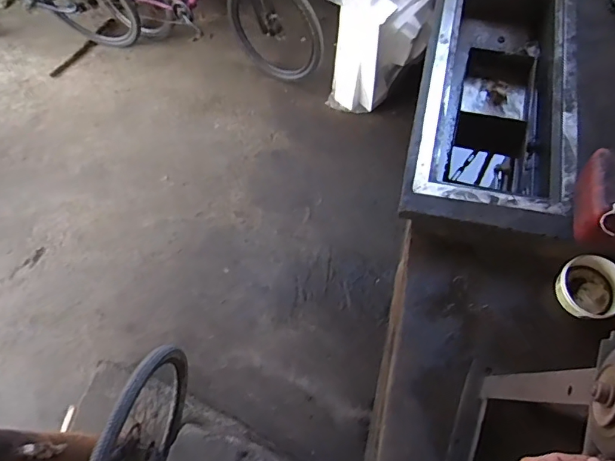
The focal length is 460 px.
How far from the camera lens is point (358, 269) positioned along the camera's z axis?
8.788 ft

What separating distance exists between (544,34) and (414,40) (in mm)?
823

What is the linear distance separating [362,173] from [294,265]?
27.52 inches

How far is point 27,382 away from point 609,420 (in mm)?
2512

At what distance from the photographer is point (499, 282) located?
5.289ft

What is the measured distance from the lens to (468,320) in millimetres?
1521

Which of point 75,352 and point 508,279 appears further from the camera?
point 75,352

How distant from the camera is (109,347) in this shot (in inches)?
100.63

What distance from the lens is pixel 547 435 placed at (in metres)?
1.24

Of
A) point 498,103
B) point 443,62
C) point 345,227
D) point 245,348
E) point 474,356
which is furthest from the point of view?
point 345,227

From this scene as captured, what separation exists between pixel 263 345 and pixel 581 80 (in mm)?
1932

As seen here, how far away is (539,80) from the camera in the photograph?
6.447 ft

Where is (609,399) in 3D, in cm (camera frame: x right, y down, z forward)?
(34.4, 19.3, 49.6)

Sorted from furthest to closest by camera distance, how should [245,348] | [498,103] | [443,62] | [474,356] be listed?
1. [245,348]
2. [498,103]
3. [443,62]
4. [474,356]

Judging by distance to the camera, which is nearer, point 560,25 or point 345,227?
point 560,25

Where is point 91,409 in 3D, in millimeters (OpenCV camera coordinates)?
(-985, 825, 2193)

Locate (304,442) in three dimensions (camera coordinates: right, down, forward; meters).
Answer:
(-0.012, 1.026, 2.226)

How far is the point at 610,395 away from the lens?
1.624 feet

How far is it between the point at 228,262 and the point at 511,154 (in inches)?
69.69

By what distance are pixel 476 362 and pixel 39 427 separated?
6.614 ft

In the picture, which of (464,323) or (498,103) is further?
(498,103)

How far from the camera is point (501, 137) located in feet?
6.38

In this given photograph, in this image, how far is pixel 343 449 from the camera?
6.991 ft
